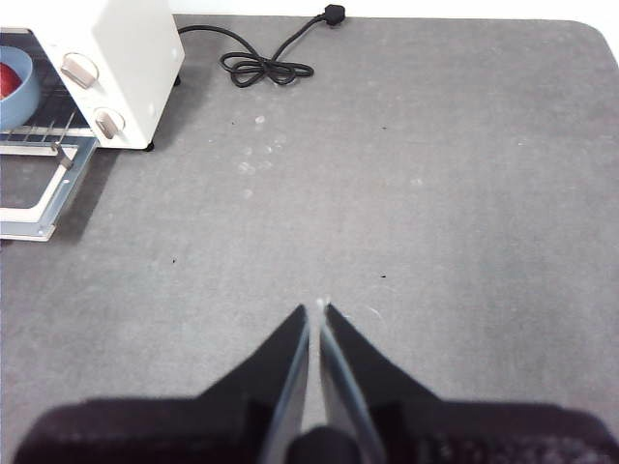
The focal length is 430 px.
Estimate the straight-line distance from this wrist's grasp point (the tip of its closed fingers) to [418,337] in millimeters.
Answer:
349

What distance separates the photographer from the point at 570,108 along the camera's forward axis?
2.088ft

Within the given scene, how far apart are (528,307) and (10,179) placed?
2.186 feet

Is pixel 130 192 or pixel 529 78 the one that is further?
pixel 529 78

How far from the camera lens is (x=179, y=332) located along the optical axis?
0.465 meters

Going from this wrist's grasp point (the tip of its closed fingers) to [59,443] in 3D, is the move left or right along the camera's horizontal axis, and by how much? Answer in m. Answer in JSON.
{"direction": "left", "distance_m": 0.030}

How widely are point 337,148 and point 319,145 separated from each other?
0.025 meters

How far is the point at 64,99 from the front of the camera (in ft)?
1.867

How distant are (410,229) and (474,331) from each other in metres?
0.138

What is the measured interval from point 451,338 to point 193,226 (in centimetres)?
32.5

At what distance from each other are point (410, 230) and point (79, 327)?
0.386 m

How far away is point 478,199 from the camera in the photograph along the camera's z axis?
0.551 meters

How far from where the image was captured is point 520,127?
618 millimetres

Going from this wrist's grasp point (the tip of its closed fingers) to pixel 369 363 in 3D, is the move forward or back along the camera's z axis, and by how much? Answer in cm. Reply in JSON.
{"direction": "back", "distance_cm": 4.2}

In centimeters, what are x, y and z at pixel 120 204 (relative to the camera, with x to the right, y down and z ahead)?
(-25.2, -3.4, 56.0)

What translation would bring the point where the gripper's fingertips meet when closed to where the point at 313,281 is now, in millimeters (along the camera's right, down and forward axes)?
(-4, 32, 361)

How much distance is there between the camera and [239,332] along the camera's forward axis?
463 millimetres

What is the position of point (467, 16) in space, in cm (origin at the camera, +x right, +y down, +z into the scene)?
(26.5, -37.7, 77.2)

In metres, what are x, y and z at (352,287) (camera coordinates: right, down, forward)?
(0.040, 0.064, 0.490)

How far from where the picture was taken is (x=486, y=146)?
60.0cm

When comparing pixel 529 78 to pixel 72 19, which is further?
pixel 529 78

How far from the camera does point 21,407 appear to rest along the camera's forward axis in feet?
1.391

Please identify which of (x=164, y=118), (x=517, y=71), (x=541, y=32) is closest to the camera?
(x=164, y=118)

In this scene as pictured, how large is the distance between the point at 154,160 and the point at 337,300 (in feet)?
1.055

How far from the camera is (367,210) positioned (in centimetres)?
54.7

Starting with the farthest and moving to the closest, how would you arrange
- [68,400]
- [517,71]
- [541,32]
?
[541,32] → [517,71] → [68,400]

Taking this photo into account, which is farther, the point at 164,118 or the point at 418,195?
the point at 164,118
